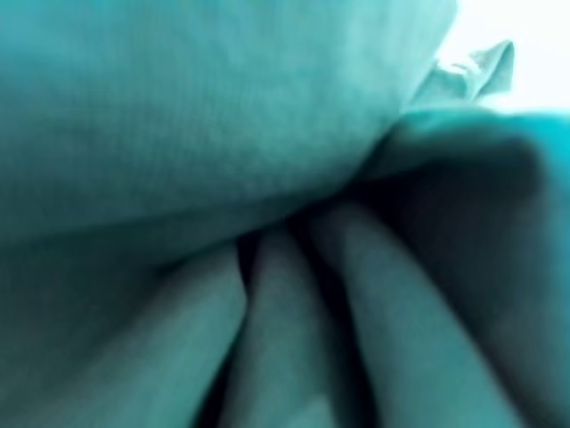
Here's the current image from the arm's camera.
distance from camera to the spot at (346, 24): 2 in
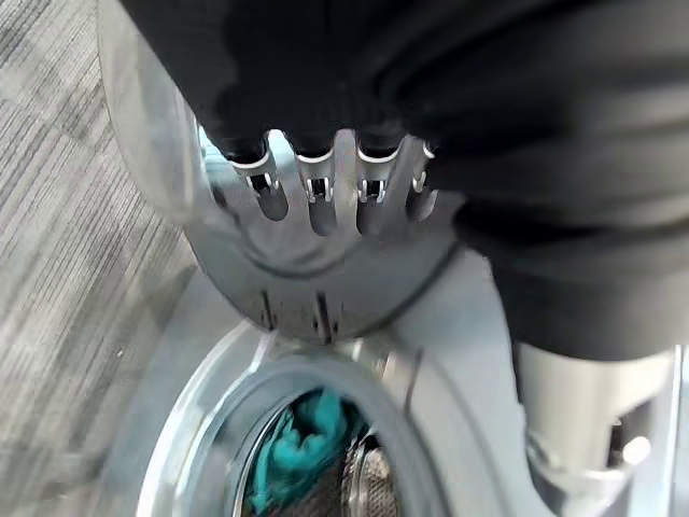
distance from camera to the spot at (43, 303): 20 in
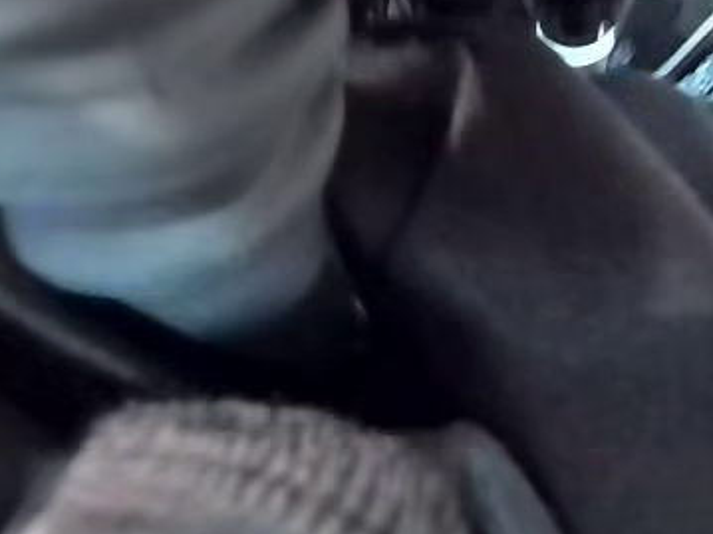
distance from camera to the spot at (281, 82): 3 in
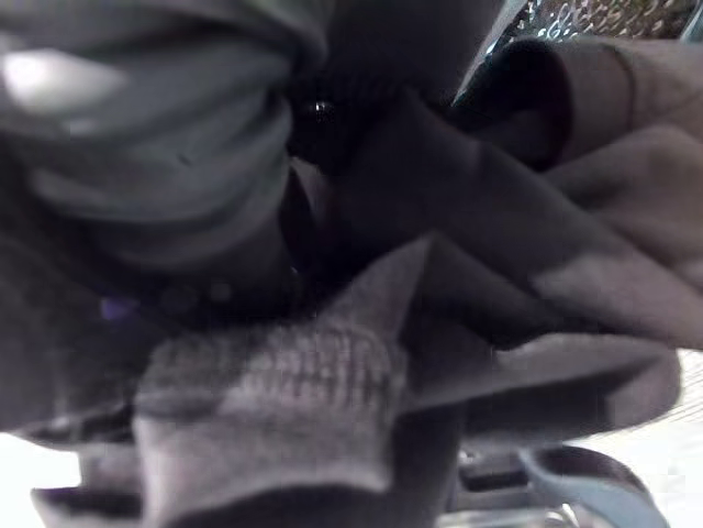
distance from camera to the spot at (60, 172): 2 in
